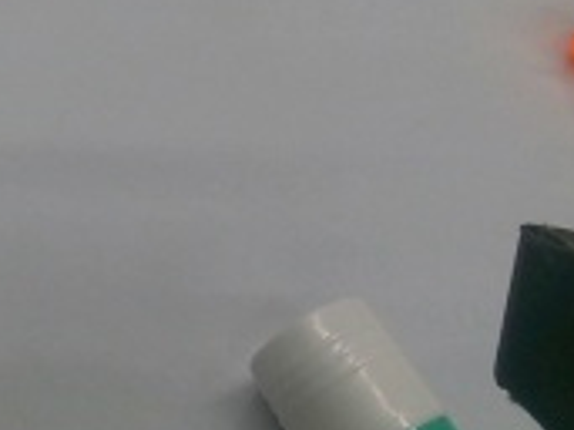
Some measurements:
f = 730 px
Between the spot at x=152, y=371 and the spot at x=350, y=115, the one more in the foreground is the spot at x=152, y=371.
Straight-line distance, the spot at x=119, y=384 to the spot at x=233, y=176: 0.063 m.
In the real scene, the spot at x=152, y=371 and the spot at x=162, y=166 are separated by 0.055 m, point to point.
